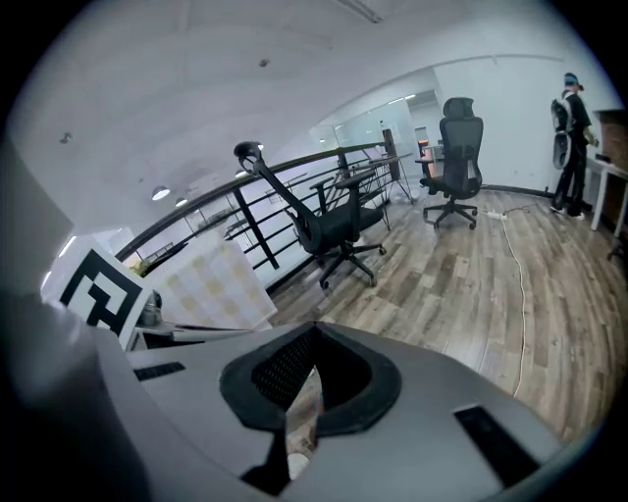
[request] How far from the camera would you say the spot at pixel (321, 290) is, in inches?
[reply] 46.1 in
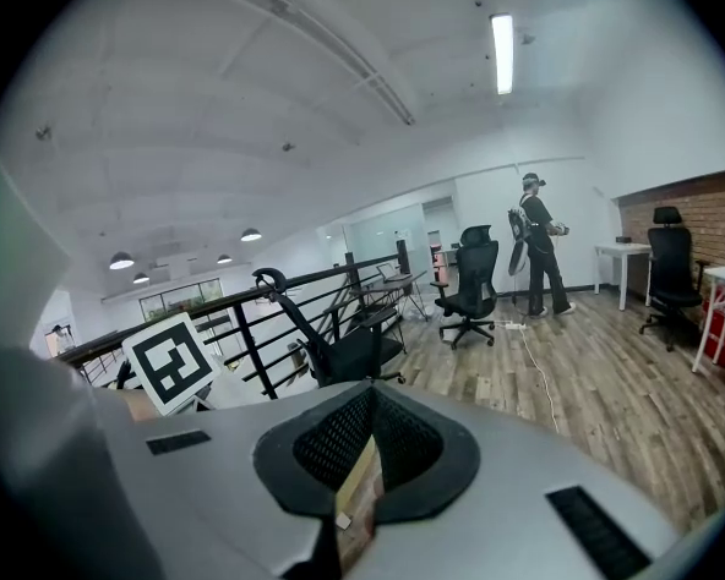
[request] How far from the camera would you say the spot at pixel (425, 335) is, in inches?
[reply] 85.4 in
